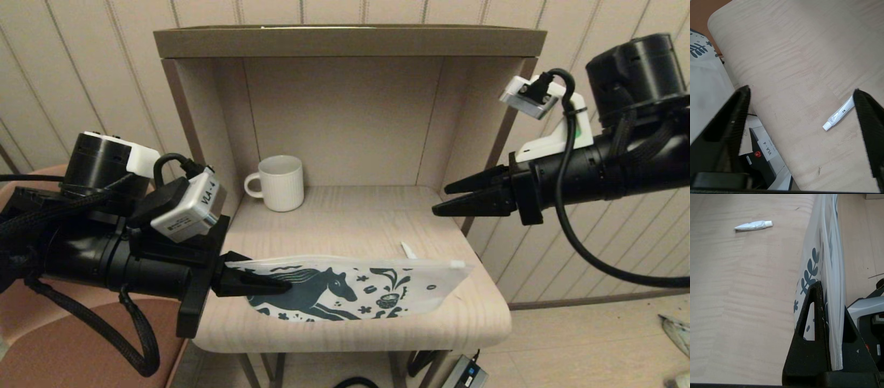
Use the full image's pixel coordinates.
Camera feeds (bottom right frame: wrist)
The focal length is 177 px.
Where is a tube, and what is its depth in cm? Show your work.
Position in the image: (753, 225)
Opposite edges: (734, 229), (772, 223)
Apparent size = sqrt((772 - 734)^2 + (229 - 223)^2) = 38 px
Actual size ≈ 7.6 cm
Depth = focal length * actual size / apparent size = 177 * 7.6 / 38 = 35.4 cm
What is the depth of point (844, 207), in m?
1.429
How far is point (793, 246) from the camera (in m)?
0.302
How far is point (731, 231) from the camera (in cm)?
33.4
